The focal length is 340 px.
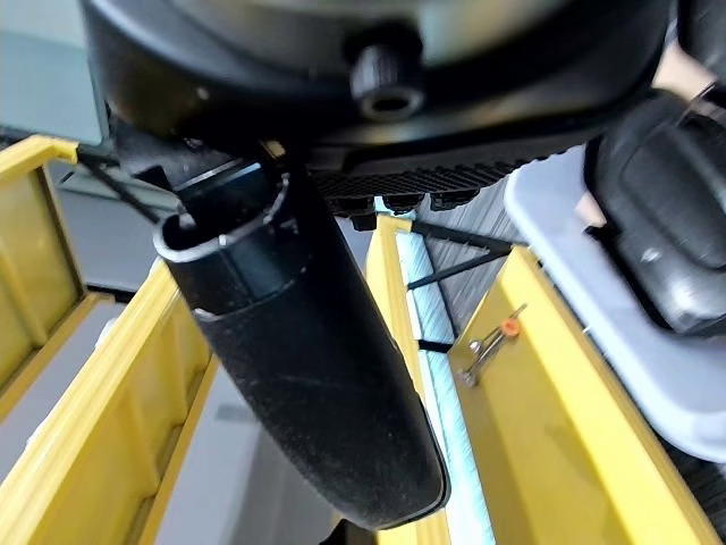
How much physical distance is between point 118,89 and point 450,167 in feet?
0.187

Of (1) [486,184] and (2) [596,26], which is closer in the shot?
(2) [596,26]

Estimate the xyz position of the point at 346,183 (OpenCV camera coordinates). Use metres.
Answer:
(-0.004, -0.022, 0.073)

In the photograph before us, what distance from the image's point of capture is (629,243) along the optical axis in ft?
1.148

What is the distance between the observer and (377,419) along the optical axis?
68mm

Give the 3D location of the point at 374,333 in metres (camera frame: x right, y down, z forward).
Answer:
(0.002, 0.010, 0.066)

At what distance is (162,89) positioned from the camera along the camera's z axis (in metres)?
0.048

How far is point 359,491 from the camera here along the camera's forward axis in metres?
0.074

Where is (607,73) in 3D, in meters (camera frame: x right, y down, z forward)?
(0.036, -0.031, 0.050)

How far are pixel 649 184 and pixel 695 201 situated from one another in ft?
0.176

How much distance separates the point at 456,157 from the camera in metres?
0.063

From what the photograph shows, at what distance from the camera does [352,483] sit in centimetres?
7.4

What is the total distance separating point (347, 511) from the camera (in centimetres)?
7.7

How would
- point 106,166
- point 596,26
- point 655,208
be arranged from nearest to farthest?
1. point 596,26
2. point 655,208
3. point 106,166

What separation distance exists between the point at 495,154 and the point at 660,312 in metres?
0.346

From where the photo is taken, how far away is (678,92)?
0.325 m

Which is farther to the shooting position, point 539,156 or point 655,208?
point 655,208

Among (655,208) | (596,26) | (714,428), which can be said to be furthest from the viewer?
(655,208)

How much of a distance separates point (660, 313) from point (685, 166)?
0.442 feet

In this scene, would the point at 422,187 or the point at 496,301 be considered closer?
the point at 422,187

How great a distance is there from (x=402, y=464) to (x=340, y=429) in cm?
1.8

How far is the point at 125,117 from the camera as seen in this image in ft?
0.171

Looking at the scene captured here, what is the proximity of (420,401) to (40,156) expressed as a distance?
930 mm
